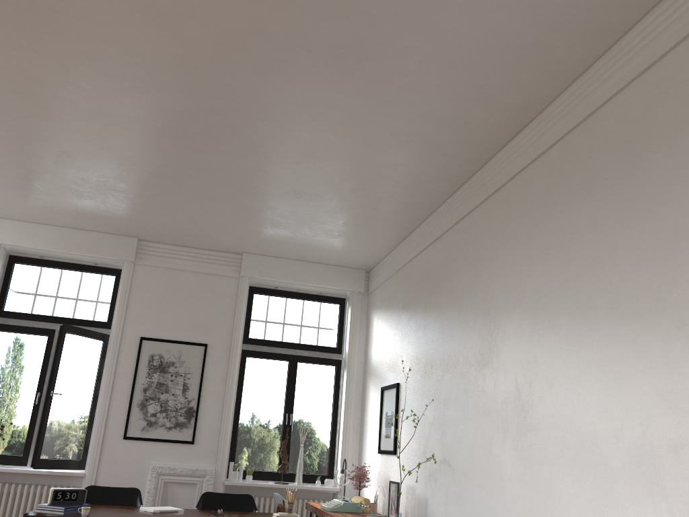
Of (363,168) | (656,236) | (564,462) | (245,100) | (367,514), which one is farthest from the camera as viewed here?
(367,514)

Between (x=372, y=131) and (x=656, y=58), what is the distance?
2268mm

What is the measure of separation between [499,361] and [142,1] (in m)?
3.63

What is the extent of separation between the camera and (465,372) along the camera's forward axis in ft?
17.6

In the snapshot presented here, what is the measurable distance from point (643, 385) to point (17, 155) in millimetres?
5911

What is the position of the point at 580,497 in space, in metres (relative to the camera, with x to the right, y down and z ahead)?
(1.42, 1.36, 3.59)

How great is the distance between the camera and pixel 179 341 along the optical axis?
8.08 metres

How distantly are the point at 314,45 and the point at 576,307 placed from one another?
2.47m

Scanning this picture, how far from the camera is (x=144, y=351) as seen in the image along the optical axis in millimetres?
7951

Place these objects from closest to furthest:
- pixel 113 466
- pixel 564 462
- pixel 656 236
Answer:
1. pixel 656 236
2. pixel 564 462
3. pixel 113 466

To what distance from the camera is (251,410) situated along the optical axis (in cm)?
837

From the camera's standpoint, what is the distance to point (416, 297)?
22.5 feet

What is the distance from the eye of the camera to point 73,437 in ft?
24.7

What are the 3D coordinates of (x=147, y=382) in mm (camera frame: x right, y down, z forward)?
(-2591, 1454, 7855)

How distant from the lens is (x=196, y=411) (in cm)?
789

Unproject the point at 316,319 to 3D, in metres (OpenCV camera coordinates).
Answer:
(-0.42, 0.72, 8.95)

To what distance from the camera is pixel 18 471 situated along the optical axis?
7.21 meters

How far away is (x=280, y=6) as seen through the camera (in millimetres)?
3716

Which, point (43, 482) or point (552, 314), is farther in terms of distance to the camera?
point (43, 482)

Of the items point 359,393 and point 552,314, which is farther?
point 359,393

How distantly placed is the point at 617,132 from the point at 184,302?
614cm

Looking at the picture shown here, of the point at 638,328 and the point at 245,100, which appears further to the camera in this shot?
the point at 245,100

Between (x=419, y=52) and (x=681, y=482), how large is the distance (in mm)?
2977
